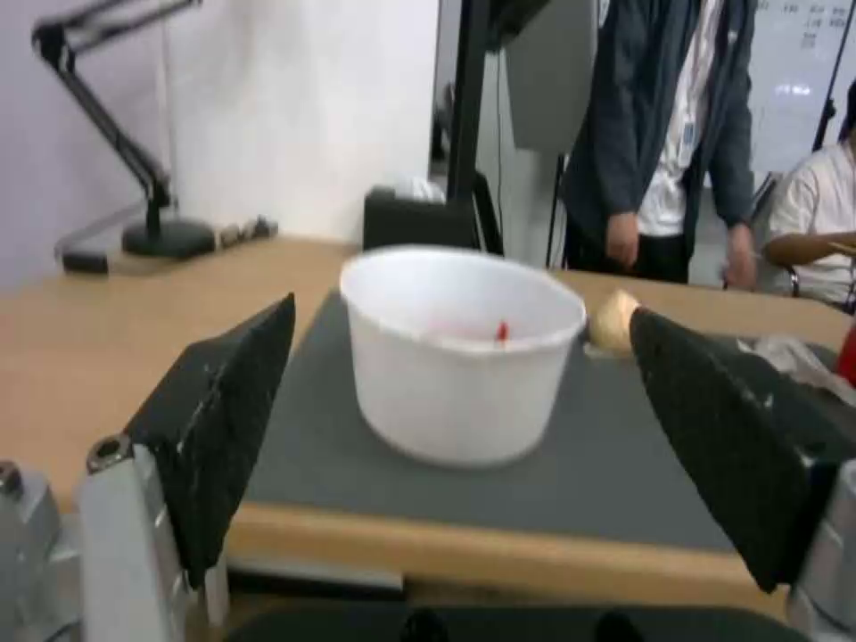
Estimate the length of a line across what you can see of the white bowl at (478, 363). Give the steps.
Real size ≈ 17.7 cm
Edge pixels: (349, 327), (558, 386)
Size in the image = sqrt((558 - 349)^2 + (386 - 327)^2) = 217 px
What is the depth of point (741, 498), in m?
0.08
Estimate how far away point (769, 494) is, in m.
0.08
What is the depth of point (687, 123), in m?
1.12
